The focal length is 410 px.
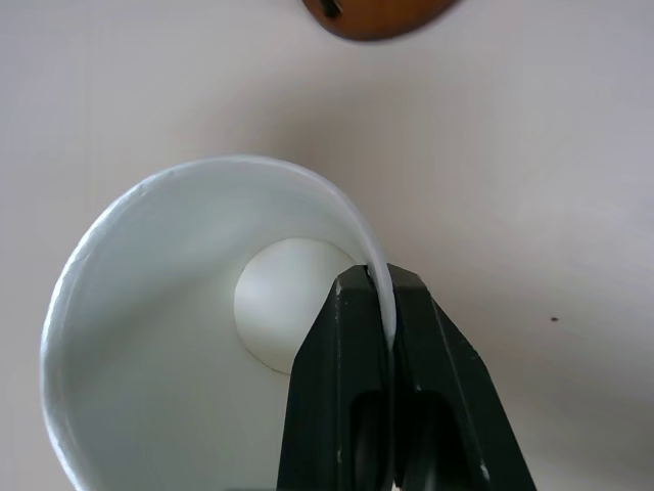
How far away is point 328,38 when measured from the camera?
8.18 inches

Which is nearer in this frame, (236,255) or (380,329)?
(380,329)

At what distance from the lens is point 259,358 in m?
0.140

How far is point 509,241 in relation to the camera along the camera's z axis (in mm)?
171

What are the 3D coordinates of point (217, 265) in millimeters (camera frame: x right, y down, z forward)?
(-35, 6, 128)

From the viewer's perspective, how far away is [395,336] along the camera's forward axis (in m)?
0.068

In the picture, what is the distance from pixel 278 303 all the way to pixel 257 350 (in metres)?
0.019

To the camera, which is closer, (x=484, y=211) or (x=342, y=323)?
(x=342, y=323)

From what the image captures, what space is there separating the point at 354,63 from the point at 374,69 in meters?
0.012

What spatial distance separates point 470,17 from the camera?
0.593 feet

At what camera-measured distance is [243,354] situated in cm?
13.8

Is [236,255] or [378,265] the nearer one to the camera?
[378,265]

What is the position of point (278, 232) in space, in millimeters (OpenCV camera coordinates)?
(-16, -5, 130)

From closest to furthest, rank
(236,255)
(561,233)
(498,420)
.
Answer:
(498,420) < (236,255) < (561,233)

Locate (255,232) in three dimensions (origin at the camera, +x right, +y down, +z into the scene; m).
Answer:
(-0.022, -0.005, 0.125)

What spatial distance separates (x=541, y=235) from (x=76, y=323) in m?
0.165

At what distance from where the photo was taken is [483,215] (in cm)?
17.5

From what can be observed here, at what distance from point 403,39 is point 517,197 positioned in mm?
93

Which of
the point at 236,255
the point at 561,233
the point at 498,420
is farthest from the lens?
the point at 561,233

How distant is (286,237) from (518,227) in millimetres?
101

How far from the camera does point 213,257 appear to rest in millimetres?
123

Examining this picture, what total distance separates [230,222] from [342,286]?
1.85 inches

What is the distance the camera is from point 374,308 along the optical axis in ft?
0.228
